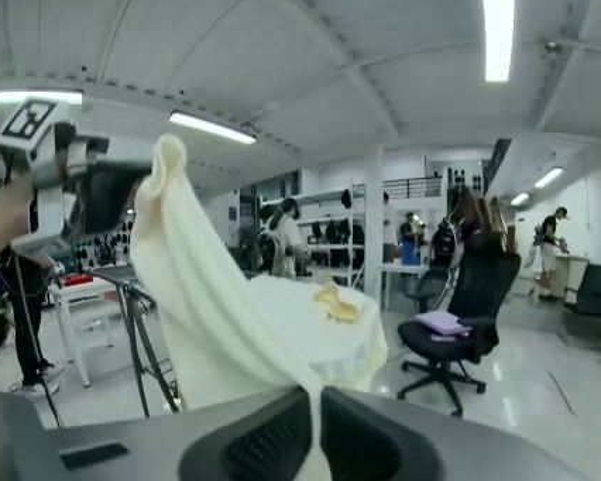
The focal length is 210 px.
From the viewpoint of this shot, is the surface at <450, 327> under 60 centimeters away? No
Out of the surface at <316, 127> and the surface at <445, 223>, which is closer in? The surface at <445, 223>
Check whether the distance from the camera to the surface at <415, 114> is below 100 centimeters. No
